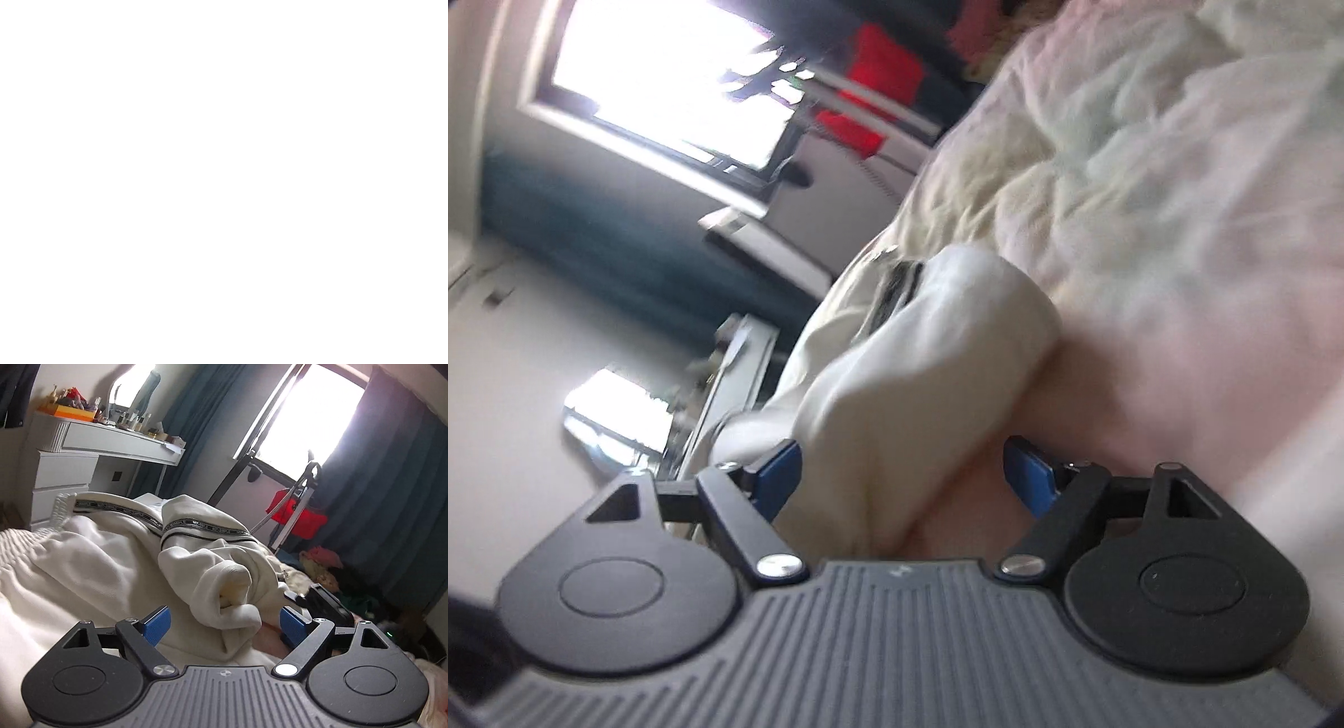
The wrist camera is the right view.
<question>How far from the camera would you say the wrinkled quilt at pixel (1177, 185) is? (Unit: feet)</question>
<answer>0.4 feet</answer>
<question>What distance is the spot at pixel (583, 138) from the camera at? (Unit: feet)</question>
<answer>4.0 feet</answer>
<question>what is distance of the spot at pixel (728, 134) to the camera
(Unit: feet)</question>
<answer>4.4 feet</answer>
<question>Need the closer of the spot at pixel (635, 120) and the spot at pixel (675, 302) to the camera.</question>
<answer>the spot at pixel (635, 120)</answer>
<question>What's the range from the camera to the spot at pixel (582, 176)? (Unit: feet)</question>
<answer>4.3 feet</answer>
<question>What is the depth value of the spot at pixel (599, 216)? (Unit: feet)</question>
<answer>4.7 feet</answer>
